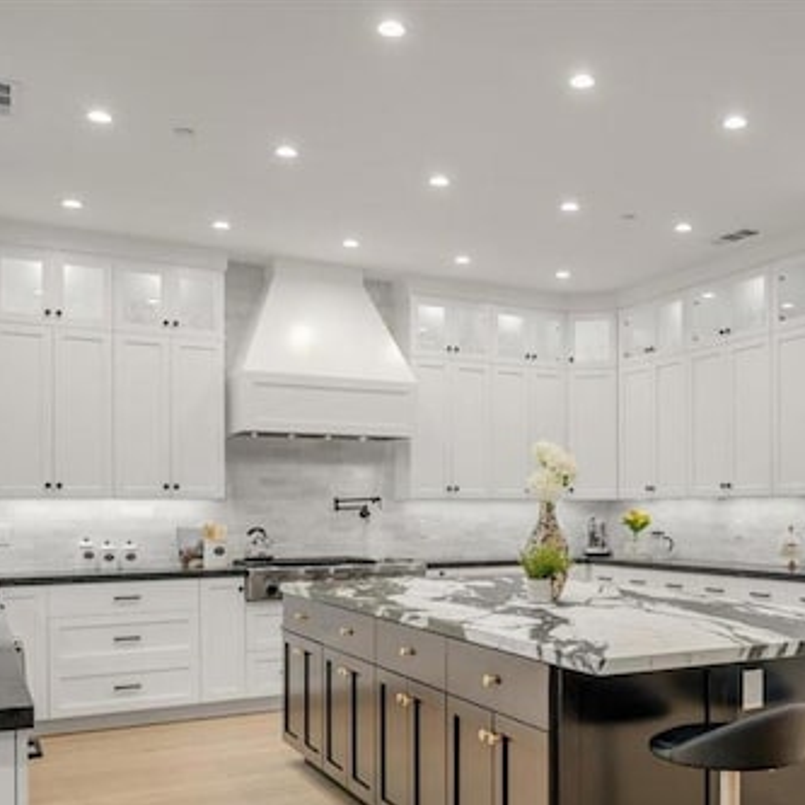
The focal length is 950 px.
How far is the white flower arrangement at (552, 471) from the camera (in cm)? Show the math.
Opposite edges: (551, 442), (551, 502)
Actual size ≈ 23.4 cm
Size in the image = 502 - 442 = 60 px
Distance from the camera = focal length × actual size / size in the image = 950 × 23.4 / 60 = 370.5 cm
